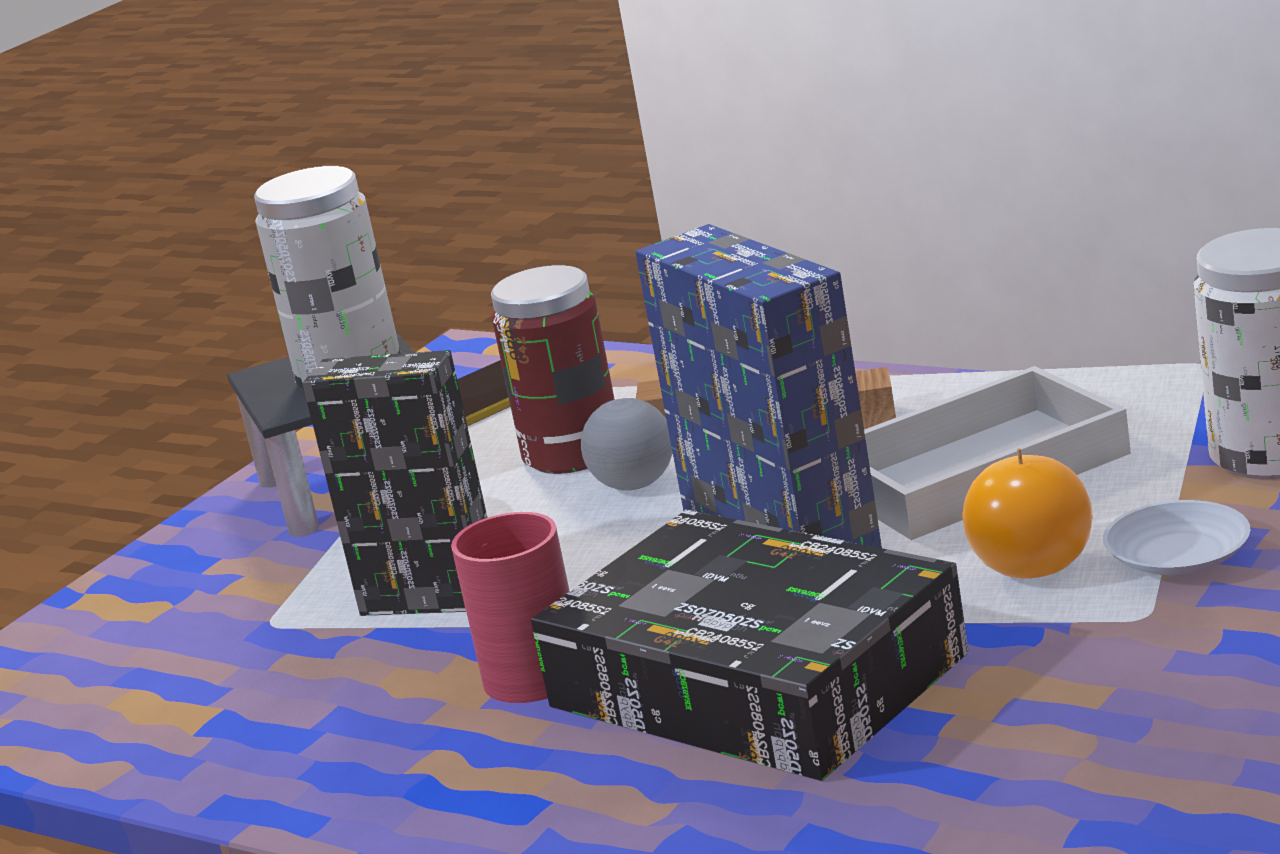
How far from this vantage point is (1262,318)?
159.5cm

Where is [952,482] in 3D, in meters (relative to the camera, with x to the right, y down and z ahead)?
(0.208, 0.037, 1.658)

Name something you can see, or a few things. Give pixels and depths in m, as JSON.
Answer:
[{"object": "ball", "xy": [626, 444], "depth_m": 1.766}, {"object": "jar", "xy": [324, 268], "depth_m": 1.782}]

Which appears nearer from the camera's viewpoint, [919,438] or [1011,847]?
[1011,847]

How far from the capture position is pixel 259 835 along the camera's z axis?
1459 mm

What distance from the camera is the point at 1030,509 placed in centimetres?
153.7

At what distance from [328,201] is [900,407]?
44.8 cm

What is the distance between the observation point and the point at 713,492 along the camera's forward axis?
1694mm

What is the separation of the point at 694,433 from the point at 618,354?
1.231 ft

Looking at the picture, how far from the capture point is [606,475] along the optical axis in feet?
5.84

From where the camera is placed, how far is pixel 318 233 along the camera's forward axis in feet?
5.81

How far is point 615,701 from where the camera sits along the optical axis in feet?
4.90

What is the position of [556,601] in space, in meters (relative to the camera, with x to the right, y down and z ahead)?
(-0.051, 0.107, 1.526)

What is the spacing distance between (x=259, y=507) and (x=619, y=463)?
304 millimetres

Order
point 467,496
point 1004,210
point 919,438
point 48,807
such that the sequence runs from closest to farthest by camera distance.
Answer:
point 48,807
point 467,496
point 919,438
point 1004,210

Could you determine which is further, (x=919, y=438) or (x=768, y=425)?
(x=919, y=438)

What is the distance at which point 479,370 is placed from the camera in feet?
6.73

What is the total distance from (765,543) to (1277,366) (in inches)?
14.00
